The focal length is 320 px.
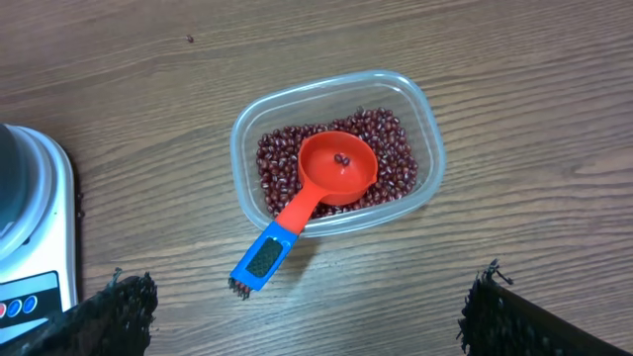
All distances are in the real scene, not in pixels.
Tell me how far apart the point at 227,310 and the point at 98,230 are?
0.513 ft

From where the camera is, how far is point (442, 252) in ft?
0.95

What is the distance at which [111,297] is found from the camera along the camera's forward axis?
0.08 metres

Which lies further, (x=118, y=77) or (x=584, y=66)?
(x=118, y=77)

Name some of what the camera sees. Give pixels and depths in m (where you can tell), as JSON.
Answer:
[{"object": "orange-red scoop", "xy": [336, 169], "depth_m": 0.288}, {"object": "clear tub", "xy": [426, 118]}]

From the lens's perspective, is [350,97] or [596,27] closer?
[350,97]

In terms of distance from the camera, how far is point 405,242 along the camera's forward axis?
293 mm

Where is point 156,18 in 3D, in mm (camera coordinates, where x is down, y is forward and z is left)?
(-192, 387, 191)

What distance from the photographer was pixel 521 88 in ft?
1.07

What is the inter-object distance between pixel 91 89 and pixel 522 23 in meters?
0.49

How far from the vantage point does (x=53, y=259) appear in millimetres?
292

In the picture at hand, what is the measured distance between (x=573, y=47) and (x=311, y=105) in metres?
0.29

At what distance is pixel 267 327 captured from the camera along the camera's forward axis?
28.3cm

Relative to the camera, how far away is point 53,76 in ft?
1.23

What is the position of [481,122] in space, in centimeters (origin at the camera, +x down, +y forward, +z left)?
(-5.4, 31.9, -16.7)

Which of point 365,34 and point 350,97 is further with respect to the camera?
point 365,34

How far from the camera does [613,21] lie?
0.34 metres

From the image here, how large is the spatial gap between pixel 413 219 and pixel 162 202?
24.7 centimetres
